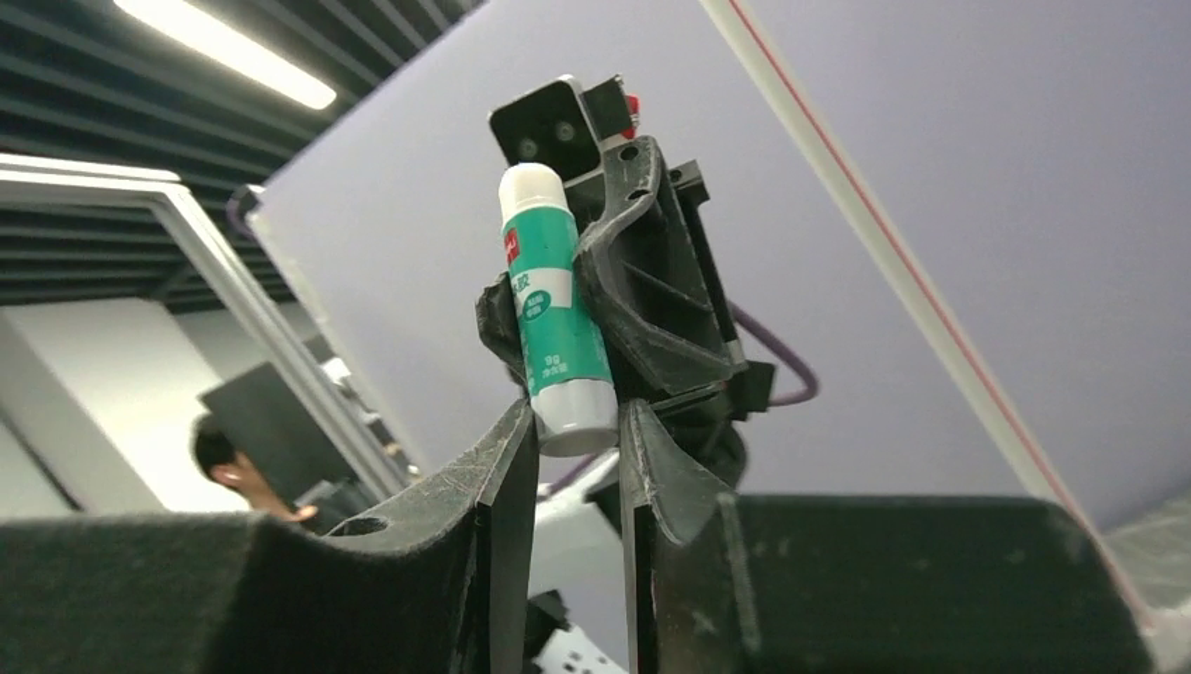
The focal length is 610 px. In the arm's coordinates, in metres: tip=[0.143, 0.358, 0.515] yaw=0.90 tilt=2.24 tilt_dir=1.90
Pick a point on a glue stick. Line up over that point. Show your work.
Glue stick: pixel (568, 375)
Going straight down, the gripper lands at: (582, 410)
Error right in the image ≈ 0.003 m
Error up in the image ≈ -0.013 m, after correcting for the viewing angle (in raw pixels, the point is above the landing spot)
Image right, in the arm's axes = (cos(yaw), sin(yaw)) = (cos(0.90), sin(0.90)) = (0.622, 0.783)
Image up, in the arm's axes = (-sin(yaw), cos(yaw)) = (-0.783, 0.622)
Move = error right × image right + error up × image up = 0.003 × (0.622, 0.783) + (-0.013) × (-0.783, 0.622) = (0.012, -0.006) m
Target = tip + move = (0.143, 0.358) + (0.012, -0.006) = (0.155, 0.352) m
Distance to move = √(0.012² + (-0.006)²) = 0.013 m
Lined up before the move (within 0.02 m)? 0.013 < 0.02, so yes
